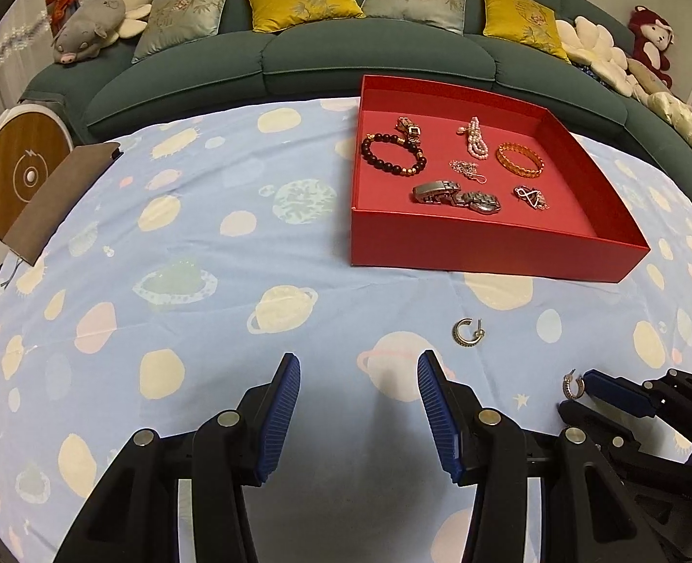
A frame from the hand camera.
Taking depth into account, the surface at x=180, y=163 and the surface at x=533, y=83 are one hundred one centimetres apart.
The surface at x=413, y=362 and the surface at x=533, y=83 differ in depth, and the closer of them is the surface at x=413, y=362.
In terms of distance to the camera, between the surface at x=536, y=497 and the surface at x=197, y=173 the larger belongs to the surface at x=197, y=173.
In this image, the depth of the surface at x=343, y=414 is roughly fourteen centimetres.
